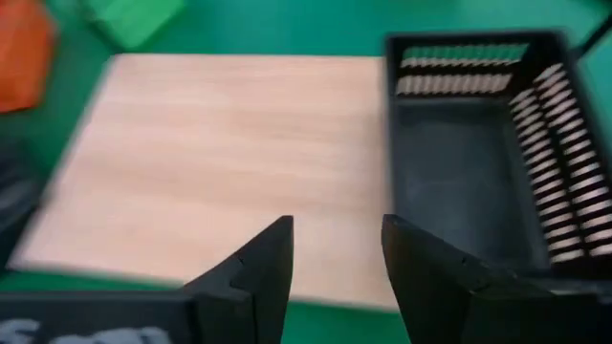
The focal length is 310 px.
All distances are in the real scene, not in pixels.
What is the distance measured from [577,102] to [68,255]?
0.340 metres

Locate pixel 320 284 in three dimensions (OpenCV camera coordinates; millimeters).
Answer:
(9, 66, 188)

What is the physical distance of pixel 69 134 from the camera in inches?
10.73

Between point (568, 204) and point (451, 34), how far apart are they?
0.121 meters

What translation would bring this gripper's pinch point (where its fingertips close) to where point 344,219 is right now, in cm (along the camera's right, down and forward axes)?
(1.4, 1.0, 9.4)

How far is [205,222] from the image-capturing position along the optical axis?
0.711 feet

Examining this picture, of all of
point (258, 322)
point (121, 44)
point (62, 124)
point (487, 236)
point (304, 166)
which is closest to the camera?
point (258, 322)

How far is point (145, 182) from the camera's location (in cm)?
23.7

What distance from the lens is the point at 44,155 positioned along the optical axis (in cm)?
26.8

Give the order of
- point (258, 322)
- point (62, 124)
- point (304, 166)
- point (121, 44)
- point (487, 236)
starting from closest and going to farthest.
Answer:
1. point (258, 322)
2. point (487, 236)
3. point (304, 166)
4. point (62, 124)
5. point (121, 44)

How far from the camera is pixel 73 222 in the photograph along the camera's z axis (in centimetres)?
23.1

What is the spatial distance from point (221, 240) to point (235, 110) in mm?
106

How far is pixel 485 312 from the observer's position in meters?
0.054

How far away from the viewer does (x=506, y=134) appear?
0.698 ft

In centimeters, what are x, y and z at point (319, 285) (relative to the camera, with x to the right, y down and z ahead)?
(0.8, 6.6, 18.7)

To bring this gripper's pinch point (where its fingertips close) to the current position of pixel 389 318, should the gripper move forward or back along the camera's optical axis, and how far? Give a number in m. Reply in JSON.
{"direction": "forward", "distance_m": 0.073}

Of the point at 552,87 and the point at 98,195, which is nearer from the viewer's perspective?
the point at 552,87

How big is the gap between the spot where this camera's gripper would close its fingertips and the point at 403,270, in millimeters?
29

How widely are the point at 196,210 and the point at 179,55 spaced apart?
0.158m

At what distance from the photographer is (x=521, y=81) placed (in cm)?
21.1

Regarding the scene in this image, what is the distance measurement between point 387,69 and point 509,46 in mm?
81

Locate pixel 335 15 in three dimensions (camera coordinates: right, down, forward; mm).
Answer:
(31, -176, 341)

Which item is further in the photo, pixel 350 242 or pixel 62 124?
pixel 62 124

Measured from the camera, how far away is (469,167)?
20.6cm

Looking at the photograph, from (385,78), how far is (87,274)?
23.7 centimetres

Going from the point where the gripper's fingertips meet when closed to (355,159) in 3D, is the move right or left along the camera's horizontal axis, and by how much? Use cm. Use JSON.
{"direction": "right", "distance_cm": 2.4}
